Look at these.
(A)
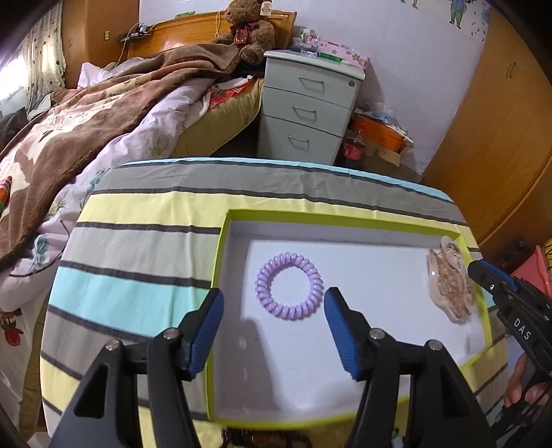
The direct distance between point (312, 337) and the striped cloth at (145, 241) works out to 166 millimeters.
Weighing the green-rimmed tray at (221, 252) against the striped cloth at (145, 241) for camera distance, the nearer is the green-rimmed tray.
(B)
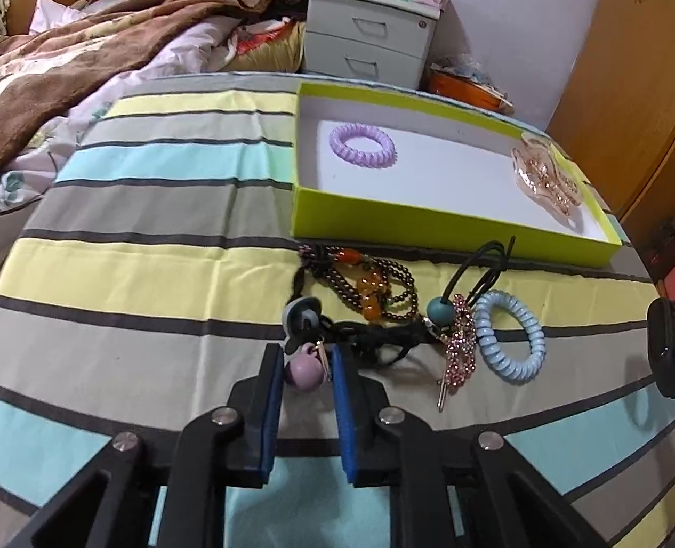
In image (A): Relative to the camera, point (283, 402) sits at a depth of 113 millimeters.
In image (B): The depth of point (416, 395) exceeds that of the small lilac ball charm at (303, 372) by 22 millimeters.
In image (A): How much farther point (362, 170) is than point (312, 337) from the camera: 933 millimeters.
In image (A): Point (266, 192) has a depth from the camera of 224 millimeters.
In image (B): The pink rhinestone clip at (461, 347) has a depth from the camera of 146 millimeters.
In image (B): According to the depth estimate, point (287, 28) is 815 millimeters from the camera.
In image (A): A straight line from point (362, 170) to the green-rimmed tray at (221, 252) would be 1142 millimeters long.
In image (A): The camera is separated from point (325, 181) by 249 millimeters.
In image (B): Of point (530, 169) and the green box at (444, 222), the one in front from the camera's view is the green box at (444, 222).
